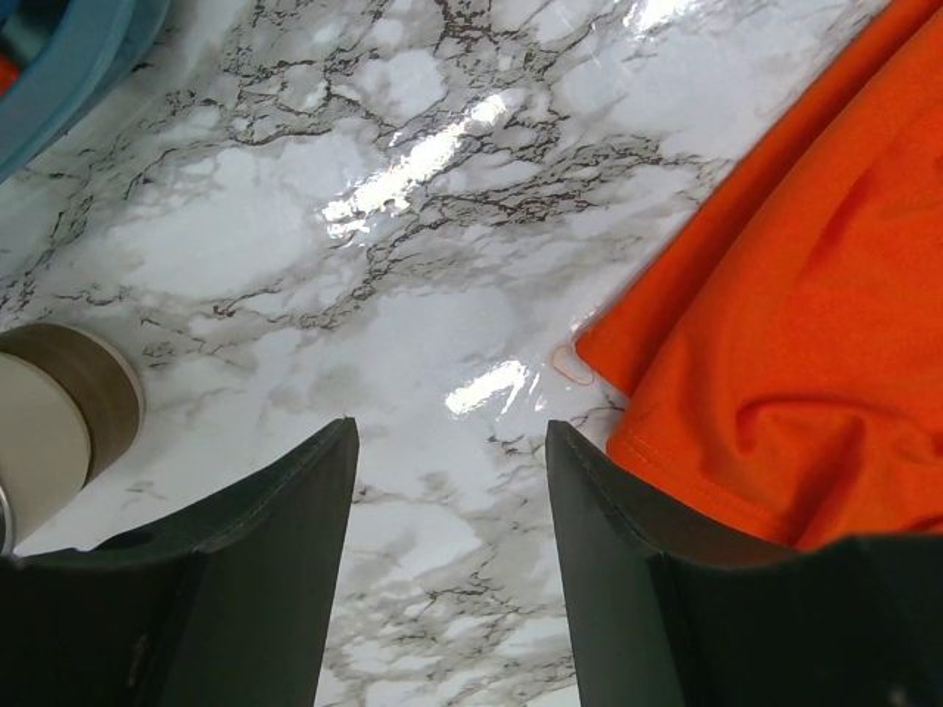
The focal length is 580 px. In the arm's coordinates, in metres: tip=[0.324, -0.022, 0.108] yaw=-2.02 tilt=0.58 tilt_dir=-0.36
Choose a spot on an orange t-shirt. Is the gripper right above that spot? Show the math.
Orange t-shirt: pixel (774, 349)
Going straight down, the gripper lands at: (473, 338)
Gap right in the picture: about 0.122 m
Gap up in the picture: about -0.004 m
Picture right, in the arm's axes = (cos(yaw), sin(yaw)) = (cos(-2.02), sin(-2.02)) = (-0.434, -0.901)
Picture up, in the arm's axes = (-sin(yaw), cos(yaw)) = (0.901, -0.434)
Move = gap right * picture right + gap up * picture up = 0.122 * (-0.434, -0.901) + (-0.004) * (0.901, -0.434) = (-0.057, -0.108) m
New position = tip + move = (0.324, -0.022) + (-0.057, -0.108) = (0.267, -0.130) m
Distance to move = sqrt((-0.057)^2 + (-0.108)^2) = 0.122 m
Lined up (within 0.02 m)? 0.122 >= 0.02, so no
